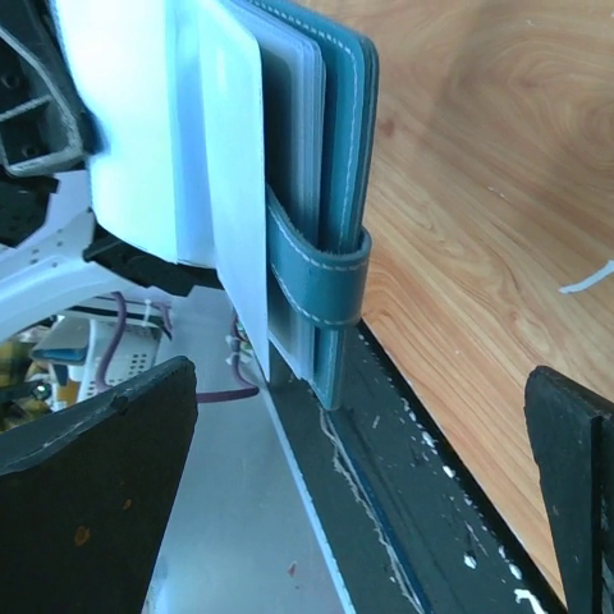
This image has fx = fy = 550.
I want to know the distance between the gripper fingertips and the small stitched strap at column 321, row 278.
3.3 centimeters

